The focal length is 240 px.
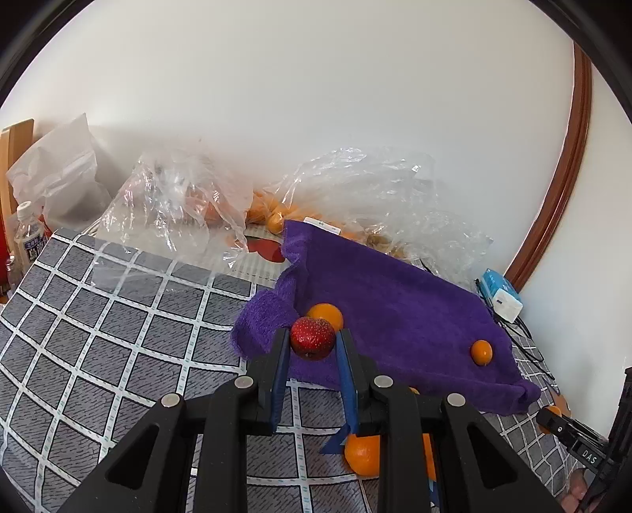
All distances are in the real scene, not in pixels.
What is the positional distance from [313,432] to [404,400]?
0.110 m

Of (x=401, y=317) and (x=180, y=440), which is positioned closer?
(x=180, y=440)

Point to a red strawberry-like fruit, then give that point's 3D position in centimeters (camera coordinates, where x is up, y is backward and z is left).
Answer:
(313, 338), at (-3.0, -11.0, -0.1)

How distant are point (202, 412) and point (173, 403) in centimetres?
1.0

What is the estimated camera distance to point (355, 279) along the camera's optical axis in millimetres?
322

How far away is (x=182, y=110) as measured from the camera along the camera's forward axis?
316 mm

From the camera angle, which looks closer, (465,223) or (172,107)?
(172,107)

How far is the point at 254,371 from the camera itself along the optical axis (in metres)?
0.083

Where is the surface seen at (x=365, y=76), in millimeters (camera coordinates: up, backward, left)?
(344, -311, -93)

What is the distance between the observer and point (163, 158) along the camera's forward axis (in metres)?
0.251

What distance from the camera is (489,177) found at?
42.0 cm

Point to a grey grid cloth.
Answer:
[99, 336]

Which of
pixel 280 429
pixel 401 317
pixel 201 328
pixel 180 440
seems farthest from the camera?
pixel 401 317

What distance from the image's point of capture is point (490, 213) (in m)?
0.468

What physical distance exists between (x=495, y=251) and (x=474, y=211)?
0.547ft

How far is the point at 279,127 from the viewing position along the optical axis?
1.178 feet

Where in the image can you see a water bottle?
(28,233)

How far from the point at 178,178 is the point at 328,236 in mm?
211

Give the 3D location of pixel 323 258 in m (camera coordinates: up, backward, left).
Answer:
(0.020, -0.315, -0.015)

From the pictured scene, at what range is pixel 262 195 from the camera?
1.195 ft

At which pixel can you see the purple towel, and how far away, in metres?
(395,316), 0.285 metres
